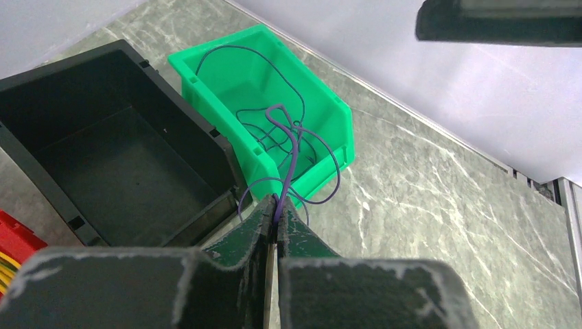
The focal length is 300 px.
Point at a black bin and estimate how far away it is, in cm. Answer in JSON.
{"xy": [126, 159], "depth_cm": 28.5}
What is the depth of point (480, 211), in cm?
40.8
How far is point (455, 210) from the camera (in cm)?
39.5
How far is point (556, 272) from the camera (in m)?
0.398
